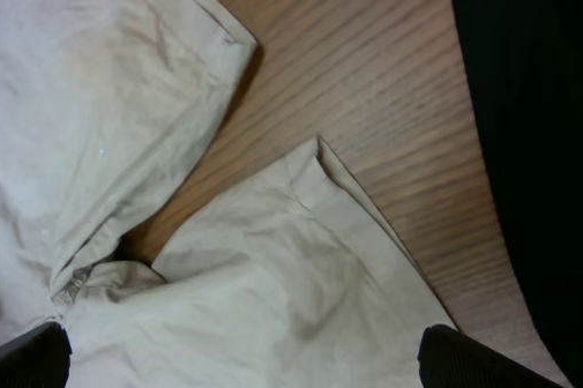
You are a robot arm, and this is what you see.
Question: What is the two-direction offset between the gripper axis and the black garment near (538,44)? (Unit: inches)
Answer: 6.2 to the right / 2.7 up

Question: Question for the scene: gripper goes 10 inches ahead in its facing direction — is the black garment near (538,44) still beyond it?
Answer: no

